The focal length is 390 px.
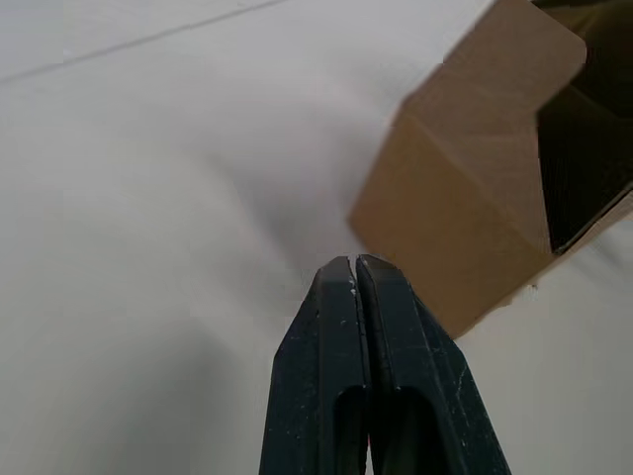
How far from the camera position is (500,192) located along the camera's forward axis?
0.349 feet

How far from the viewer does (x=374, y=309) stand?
0.069 meters

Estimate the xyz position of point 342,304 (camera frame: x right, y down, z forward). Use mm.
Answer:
(4, 12, 70)

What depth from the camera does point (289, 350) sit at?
6.7cm

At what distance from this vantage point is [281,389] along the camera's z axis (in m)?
0.060

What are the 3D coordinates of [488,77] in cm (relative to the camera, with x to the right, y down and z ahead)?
(4.9, -4.5, 11.1)

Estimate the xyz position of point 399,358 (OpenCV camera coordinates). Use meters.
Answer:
(0.012, 0.019, 0.059)

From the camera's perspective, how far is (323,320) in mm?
67

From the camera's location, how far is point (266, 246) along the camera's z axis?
0.165 m

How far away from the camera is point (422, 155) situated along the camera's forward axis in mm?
117

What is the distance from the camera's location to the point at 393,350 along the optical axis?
60 mm

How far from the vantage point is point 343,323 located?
0.217 ft

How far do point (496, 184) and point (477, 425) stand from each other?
2.81 inches
